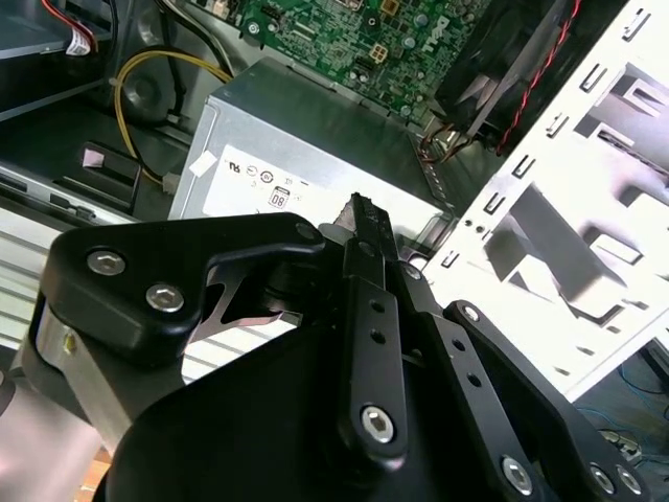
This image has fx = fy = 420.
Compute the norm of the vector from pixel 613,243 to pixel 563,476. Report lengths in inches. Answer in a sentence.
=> A string stretched from pixel 613,243 to pixel 563,476 would measure 15.1 in.
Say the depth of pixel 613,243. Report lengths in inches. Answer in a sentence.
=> The range from the camera to pixel 613,243 is 15.3 in.
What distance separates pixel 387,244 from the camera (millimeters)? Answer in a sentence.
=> Measured from the camera, pixel 387,244 is 141 mm away.
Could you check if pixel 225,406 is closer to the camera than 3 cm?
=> no
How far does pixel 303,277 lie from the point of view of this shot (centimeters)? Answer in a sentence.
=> Pixel 303,277 has a depth from the camera of 11.3 cm.
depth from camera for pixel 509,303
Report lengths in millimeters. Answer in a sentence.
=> From where the picture was taken, pixel 509,303 is about 453 mm away.
